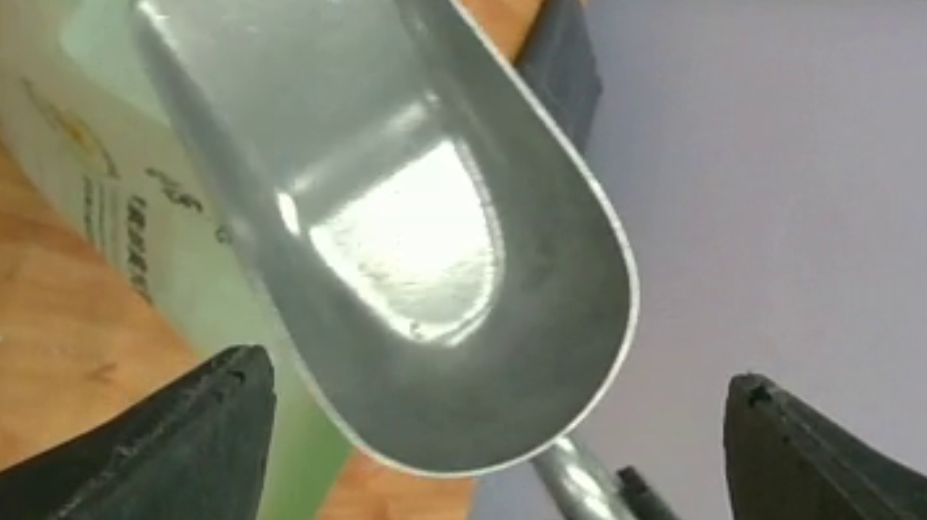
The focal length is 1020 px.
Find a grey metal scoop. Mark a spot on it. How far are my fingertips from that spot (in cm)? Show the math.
Where the fingertips would meet: at (494, 371), depth: about 14.9 cm
Grey metal scoop: at (434, 246), depth: about 25.0 cm
Forward = object depth - fingertip depth = 25.0 - 14.9 = 10.1 cm
Right of the fingertips: about -1.5 cm
Down from the fingertips: about -1.8 cm
Total distance = sqrt(forward^2 + right^2 + down^2) = sqrt(10.1^2 + (-1.5)^2 + (-1.8)^2) = 10.4 cm
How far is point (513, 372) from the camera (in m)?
0.258
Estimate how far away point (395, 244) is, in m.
0.244
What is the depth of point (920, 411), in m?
0.909
